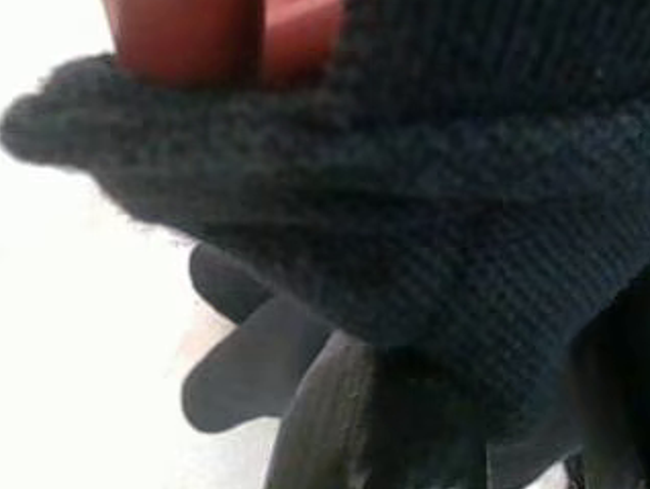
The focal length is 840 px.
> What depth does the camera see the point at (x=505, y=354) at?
I'd say 65 millimeters.
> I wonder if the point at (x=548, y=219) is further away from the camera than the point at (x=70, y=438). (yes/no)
No.
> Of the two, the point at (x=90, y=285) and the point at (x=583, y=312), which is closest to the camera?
The nearer one is the point at (x=583, y=312).
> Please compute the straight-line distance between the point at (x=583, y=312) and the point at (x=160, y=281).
Looks like 686 millimeters.
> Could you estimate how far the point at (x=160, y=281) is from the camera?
Roughly 732 millimeters.
